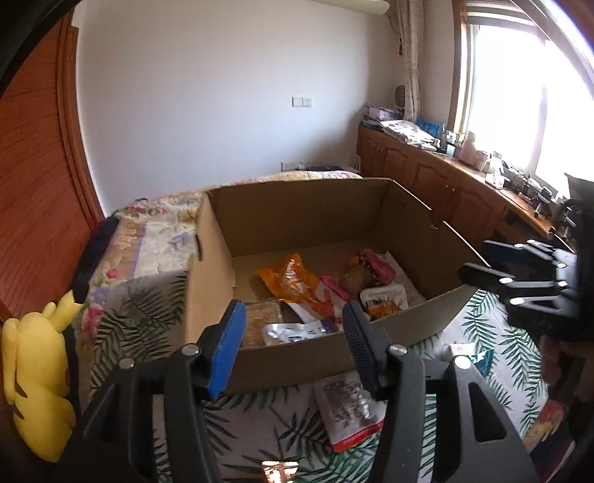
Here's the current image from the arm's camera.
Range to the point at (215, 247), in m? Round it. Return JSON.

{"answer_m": 0.28}

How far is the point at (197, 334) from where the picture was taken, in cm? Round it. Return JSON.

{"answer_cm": 14}

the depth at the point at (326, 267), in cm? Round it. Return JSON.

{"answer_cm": 36}

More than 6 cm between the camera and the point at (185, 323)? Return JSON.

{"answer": true}

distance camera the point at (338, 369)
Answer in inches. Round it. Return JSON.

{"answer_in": 8}

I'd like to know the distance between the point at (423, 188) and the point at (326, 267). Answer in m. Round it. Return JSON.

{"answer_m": 1.41}

